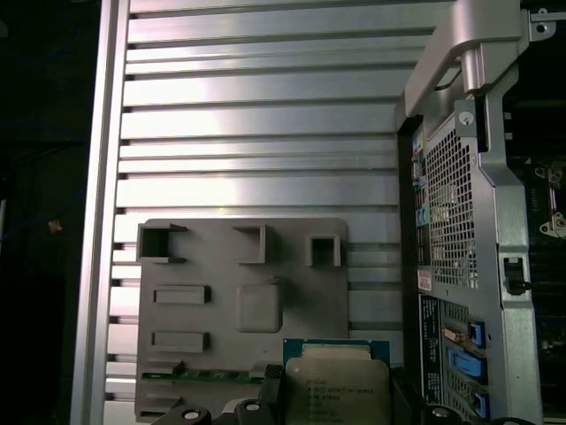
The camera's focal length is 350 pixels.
Input: Which one is closer to the lens, the spot at (x=163, y=375) or the spot at (x=267, y=320), in this image?
Output: The spot at (x=267, y=320).
Input: Determine the distance from the spot at (x=311, y=322) to the spot at (x=303, y=397). Use cm.
Output: About 20.9 centimetres.
Input: Estimate the real-world distance between the spot at (x=267, y=320) and the spot at (x=79, y=33). Use cm.
Output: About 159.2 centimetres.
Input: From where this photo was taken, how far away is the spot at (x=78, y=256)? Use cm.
Output: About 124.9 centimetres.
Input: Relative to the camera, is the spot at (x=79, y=33) farther off than the spot at (x=317, y=306)? Write 1 for yes and 0 for no.
Output: 1
Input: Tell me how far it is between the spot at (x=317, y=306) and the spot at (x=163, y=375). Use cm.
Output: About 16.4 centimetres.
